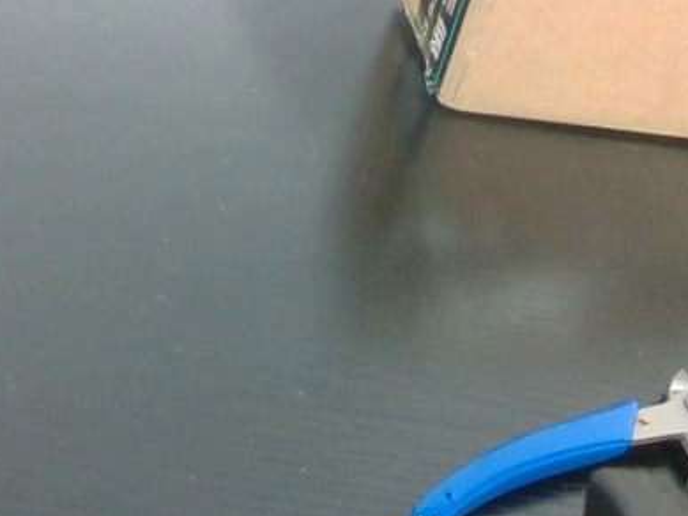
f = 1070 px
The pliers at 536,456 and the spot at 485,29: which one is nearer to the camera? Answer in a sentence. Looking at the pliers at 536,456 and the spot at 485,29, what sits nearer the lens is the pliers at 536,456.
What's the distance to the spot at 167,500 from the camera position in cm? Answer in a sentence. Seen from the camera, the spot at 167,500 lies at a depth of 25.5 cm.
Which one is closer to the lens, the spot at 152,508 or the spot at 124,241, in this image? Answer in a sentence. Weighing the spot at 152,508 against the spot at 124,241 for camera distance, the nearer is the spot at 152,508.
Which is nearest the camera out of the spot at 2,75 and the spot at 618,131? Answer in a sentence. Of the two, the spot at 2,75 and the spot at 618,131, the one nearest the camera is the spot at 2,75.
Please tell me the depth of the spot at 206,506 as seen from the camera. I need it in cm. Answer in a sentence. The distance from the camera to the spot at 206,506 is 25.7 cm.
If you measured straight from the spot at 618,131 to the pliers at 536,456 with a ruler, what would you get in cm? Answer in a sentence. The straight-line distance between the spot at 618,131 and the pliers at 536,456 is 22.5 cm.
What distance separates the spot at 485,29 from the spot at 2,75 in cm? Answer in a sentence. The distance from the spot at 485,29 to the spot at 2,75 is 18.2 cm.
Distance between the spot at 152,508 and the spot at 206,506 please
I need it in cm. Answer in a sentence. A string stretched from the spot at 152,508 to the spot at 206,506 would measure 1.3 cm.
